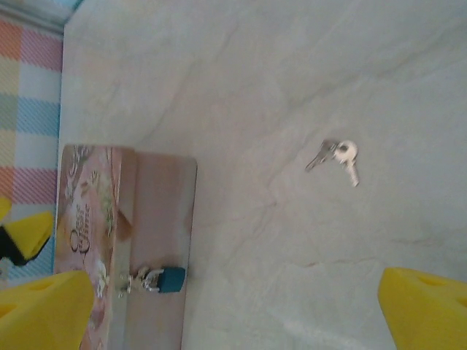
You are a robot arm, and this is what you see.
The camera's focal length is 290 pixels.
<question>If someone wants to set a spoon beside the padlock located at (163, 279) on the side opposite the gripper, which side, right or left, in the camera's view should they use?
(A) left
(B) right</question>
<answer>A</answer>
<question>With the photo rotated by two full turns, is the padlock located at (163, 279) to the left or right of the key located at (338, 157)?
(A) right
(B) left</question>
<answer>B</answer>
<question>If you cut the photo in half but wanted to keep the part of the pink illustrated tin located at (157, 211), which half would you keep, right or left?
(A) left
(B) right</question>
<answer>A</answer>
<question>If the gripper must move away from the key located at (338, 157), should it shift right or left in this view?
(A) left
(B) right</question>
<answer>A</answer>
